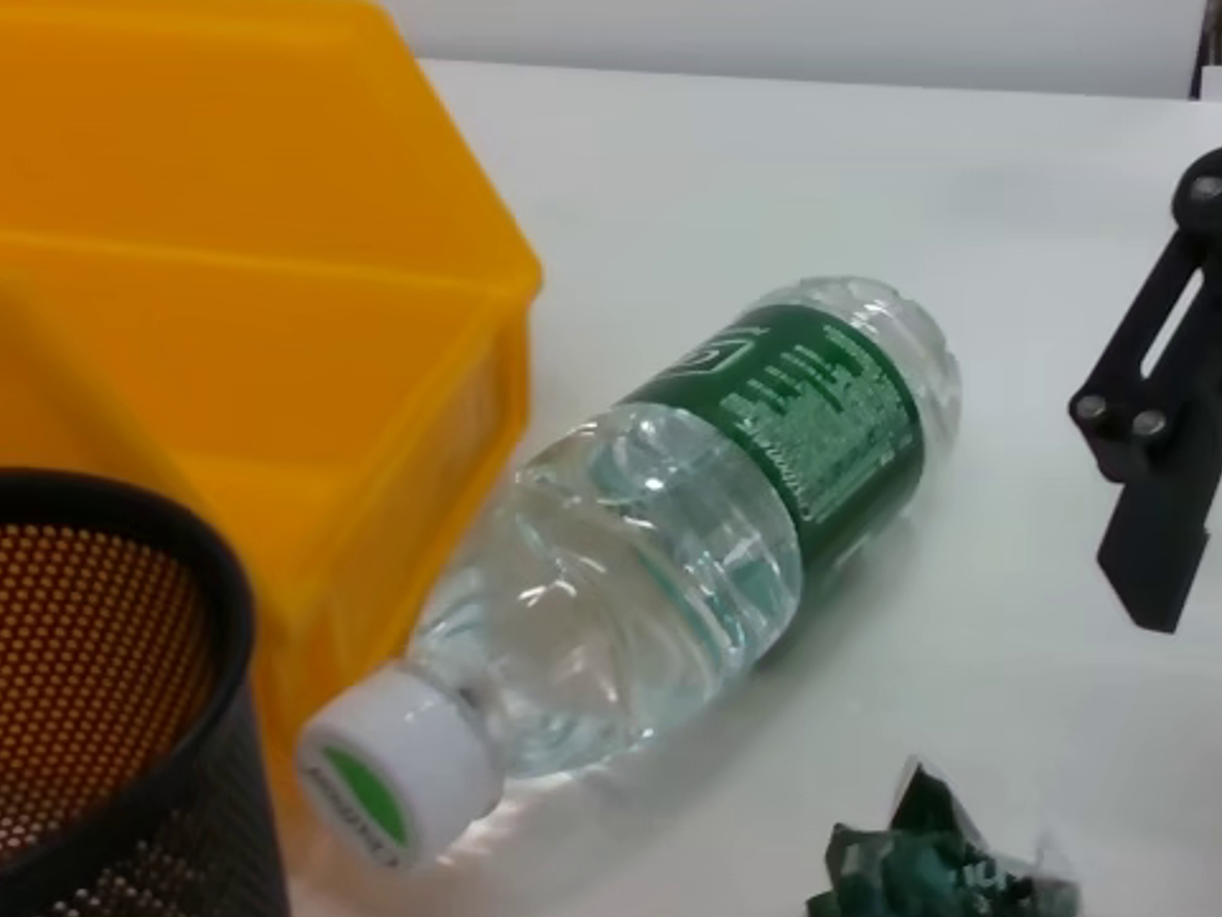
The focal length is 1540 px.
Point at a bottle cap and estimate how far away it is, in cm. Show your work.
Position in the image: (392, 760)
Edge pixels: (328, 827), (466, 708)
Size in pixels = √((466 - 328)² + (827 - 708)²) = 182 px
Actual size ≈ 3.1 cm
Depth = focal length × actual size / size in pixels = 1540 × 3.1 / 182 = 26.2 cm
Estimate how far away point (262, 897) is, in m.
0.20
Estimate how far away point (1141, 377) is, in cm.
25.4
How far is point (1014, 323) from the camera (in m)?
0.46
